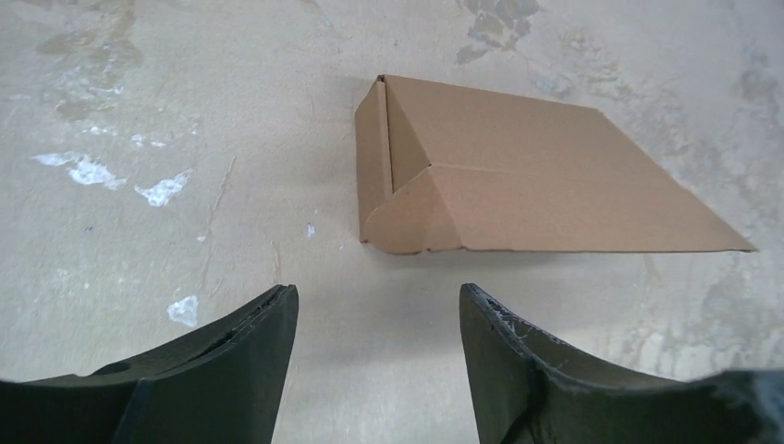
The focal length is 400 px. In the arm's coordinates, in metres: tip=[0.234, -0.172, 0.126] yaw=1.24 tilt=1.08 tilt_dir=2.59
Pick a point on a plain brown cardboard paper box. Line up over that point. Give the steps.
Plain brown cardboard paper box: at (496, 171)
Going straight down, the gripper lands at: (317, 299)
Offset right in the picture ≈ 0.060 m
Offset up in the picture ≈ 0.057 m
Picture right, in the arm's axes = (cos(yaw), sin(yaw)) = (cos(1.24), sin(1.24)) = (0.325, 0.946)
Picture up, in the arm's axes = (-sin(yaw), cos(yaw)) = (-0.946, 0.325)
Move = offset right × picture right + offset up × picture up = 0.060 × (0.325, 0.946) + 0.057 × (-0.946, 0.325) = (-0.034, 0.075) m
Goal = tip + move = (0.234, -0.172) + (-0.034, 0.075) = (0.200, -0.097) m
Length of the move = √((-0.034)² + 0.075²) = 0.082 m
Lined up before the move (within 0.02 m)? 0.082 ≥ 0.02, so no
